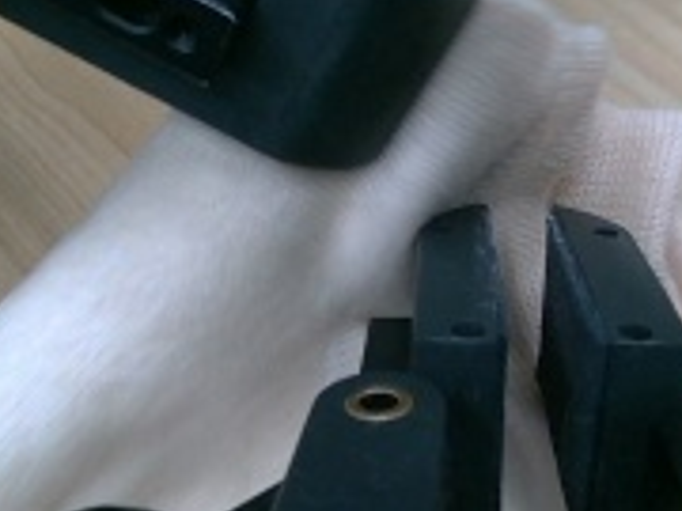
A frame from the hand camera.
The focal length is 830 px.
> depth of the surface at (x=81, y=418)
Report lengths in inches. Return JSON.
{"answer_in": 4.1}
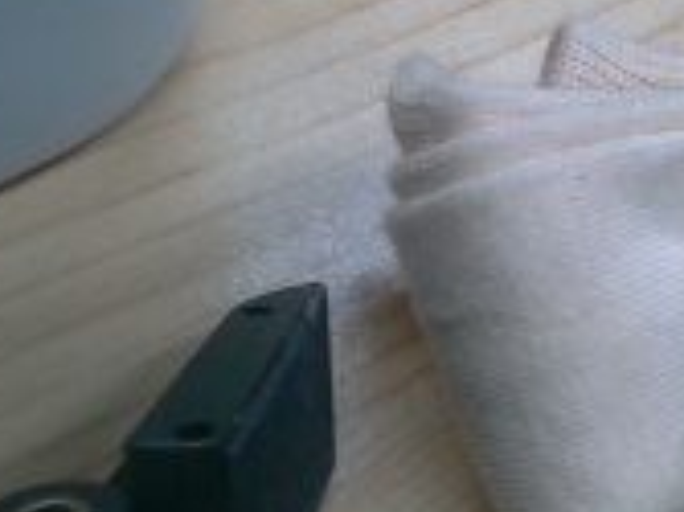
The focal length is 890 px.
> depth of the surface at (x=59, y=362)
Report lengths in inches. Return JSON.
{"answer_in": 4.4}
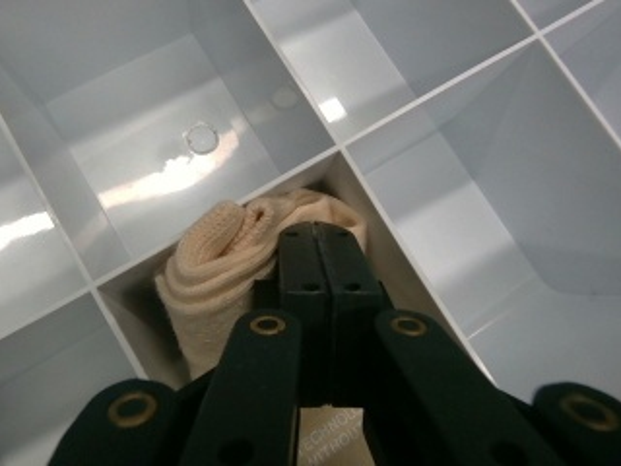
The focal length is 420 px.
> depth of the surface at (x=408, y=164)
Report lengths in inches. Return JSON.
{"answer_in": 6.2}
